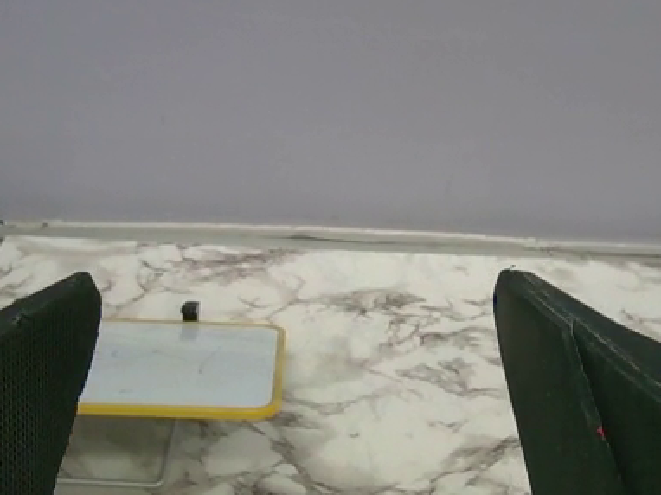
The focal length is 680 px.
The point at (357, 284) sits 69.4 centimeters from the camera.
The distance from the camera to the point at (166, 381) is 43.8 centimeters.
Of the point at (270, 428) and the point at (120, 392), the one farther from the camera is the point at (270, 428).
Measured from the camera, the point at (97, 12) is 59.7 centimeters away.
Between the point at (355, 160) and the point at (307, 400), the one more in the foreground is the point at (307, 400).
